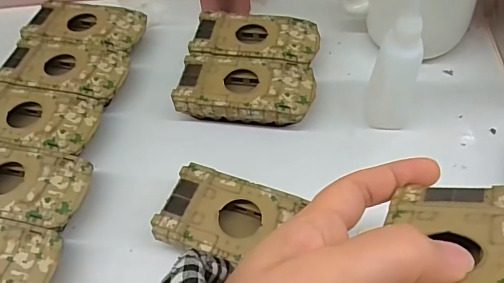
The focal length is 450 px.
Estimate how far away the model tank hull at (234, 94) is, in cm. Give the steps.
Edges: (178, 83), (315, 95)
Physical span ≈ 10.1 cm
Span in the image = √((315 - 178)² + (95 - 83)²) = 138 px
Depth = focal length × physical span / span in the image = 450 × 10.1 / 138 = 32.9 cm
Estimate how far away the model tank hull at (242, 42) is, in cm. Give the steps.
Edges: (197, 30), (319, 42)
Physical span ≈ 9.8 cm
Span in the image = √((319 - 197)² + (42 - 30)²) = 123 px
Depth = focal length × physical span / span in the image = 450 × 9.8 / 123 = 35.9 cm
